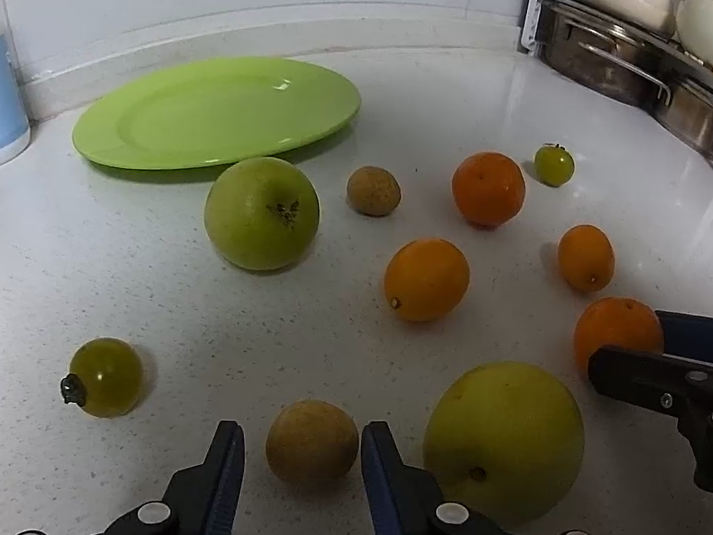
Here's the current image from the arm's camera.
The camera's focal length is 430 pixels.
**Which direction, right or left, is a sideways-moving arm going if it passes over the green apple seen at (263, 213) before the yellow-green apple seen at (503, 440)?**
Right.

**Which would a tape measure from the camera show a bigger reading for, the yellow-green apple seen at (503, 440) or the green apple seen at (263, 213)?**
The green apple.

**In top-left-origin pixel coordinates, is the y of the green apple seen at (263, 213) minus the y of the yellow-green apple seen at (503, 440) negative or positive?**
Negative.

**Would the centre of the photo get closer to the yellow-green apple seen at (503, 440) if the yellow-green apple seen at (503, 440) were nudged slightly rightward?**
No.

